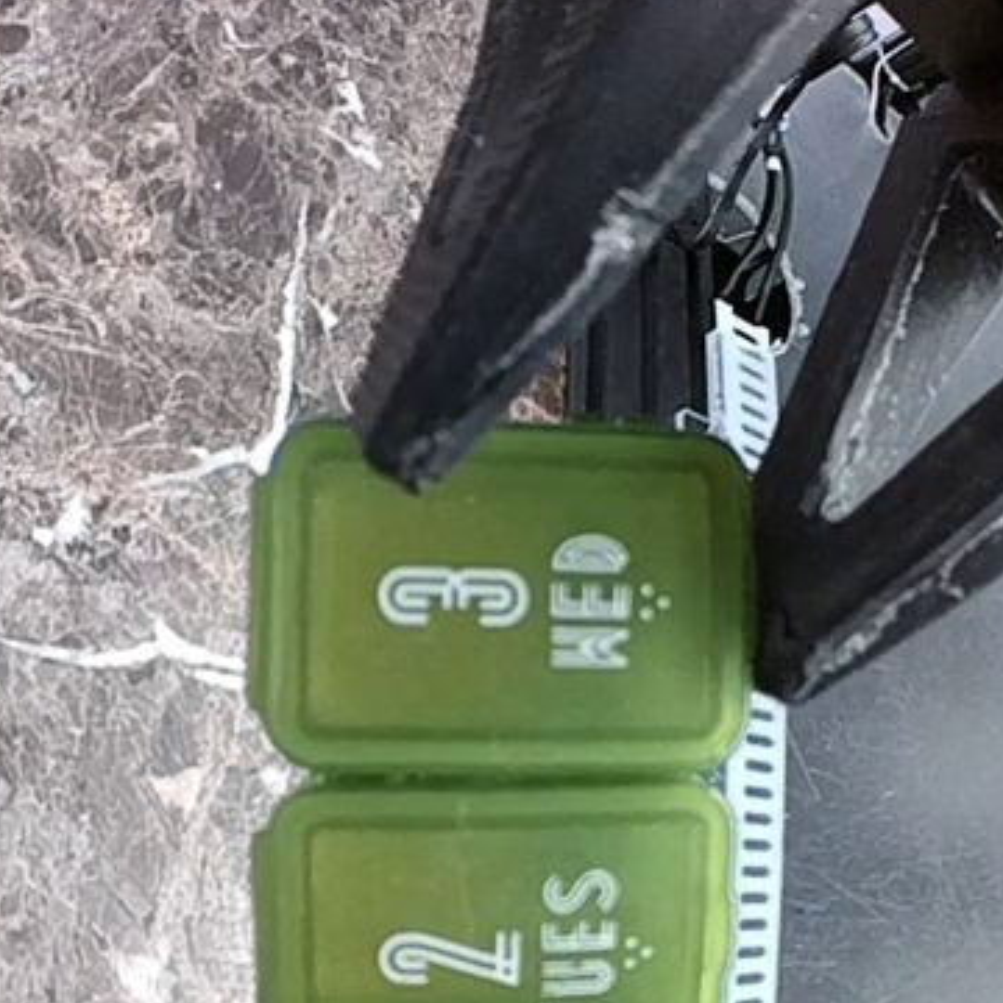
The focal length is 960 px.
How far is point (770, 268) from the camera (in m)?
0.468
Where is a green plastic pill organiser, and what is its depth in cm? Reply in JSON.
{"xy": [536, 617], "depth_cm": 7.4}
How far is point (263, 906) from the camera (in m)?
0.074
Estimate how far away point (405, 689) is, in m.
0.073
